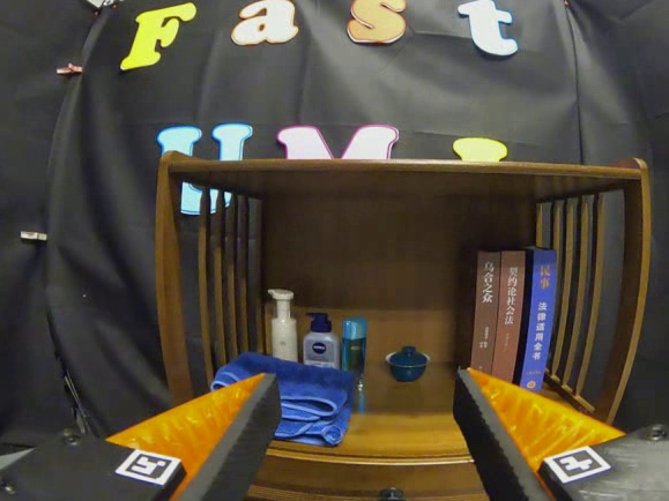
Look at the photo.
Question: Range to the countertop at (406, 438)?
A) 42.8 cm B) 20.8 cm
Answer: A

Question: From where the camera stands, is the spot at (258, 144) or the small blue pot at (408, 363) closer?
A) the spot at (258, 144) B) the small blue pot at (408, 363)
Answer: B

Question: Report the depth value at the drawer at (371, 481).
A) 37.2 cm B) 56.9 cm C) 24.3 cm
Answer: A

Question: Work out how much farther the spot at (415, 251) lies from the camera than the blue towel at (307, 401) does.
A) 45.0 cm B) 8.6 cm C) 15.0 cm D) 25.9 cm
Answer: D

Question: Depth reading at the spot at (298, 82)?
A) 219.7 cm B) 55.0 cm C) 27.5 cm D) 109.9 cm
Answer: D

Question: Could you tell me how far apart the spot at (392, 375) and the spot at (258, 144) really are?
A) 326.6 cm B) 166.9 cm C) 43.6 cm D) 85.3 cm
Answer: D

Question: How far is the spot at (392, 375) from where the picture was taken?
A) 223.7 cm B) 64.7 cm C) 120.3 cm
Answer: B

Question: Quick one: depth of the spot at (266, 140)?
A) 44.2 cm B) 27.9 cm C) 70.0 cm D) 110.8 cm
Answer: D

